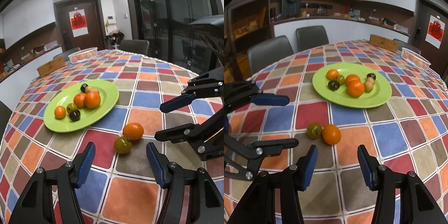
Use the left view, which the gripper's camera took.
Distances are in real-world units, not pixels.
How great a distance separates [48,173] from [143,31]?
83.65 inches

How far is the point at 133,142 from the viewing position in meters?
0.17

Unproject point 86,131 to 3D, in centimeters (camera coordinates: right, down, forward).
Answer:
(-5.2, 4.0, 20.9)

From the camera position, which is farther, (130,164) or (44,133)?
(44,133)

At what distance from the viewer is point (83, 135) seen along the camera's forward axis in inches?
8.11

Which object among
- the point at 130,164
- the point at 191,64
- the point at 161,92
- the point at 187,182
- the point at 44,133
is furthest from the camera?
the point at 191,64

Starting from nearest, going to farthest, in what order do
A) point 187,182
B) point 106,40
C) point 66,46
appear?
point 187,182 → point 66,46 → point 106,40

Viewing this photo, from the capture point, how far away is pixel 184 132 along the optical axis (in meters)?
0.09

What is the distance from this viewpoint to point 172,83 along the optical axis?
302 mm

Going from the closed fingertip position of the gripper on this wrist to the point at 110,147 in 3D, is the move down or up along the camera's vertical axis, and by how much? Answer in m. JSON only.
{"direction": "down", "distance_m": 0.019}

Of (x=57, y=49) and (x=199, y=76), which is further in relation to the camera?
(x=57, y=49)

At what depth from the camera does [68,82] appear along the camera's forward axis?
1.466 ft

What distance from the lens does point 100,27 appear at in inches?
70.74

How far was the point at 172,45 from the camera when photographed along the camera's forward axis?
3.503 feet

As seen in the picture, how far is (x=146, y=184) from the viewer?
0.12 m

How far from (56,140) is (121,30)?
2361mm

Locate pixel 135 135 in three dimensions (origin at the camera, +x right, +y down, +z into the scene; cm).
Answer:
(3.7, 3.7, 16.1)

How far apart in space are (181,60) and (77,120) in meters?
1.50

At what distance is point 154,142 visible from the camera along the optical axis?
0.16 meters

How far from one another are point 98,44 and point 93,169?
257.0cm

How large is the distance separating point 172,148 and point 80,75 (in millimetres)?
483

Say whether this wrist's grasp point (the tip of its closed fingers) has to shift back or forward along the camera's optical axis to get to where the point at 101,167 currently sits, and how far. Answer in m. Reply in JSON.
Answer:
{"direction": "forward", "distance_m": 0.021}

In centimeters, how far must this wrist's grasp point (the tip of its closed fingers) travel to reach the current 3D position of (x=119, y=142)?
2.5

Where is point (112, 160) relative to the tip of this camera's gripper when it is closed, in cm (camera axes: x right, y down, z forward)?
(-1.1, 3.5, 2.8)

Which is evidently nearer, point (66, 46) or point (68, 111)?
point (68, 111)

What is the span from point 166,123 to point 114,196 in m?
0.16

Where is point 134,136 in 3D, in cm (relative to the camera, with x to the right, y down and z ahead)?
(3.4, 3.8, 16.1)
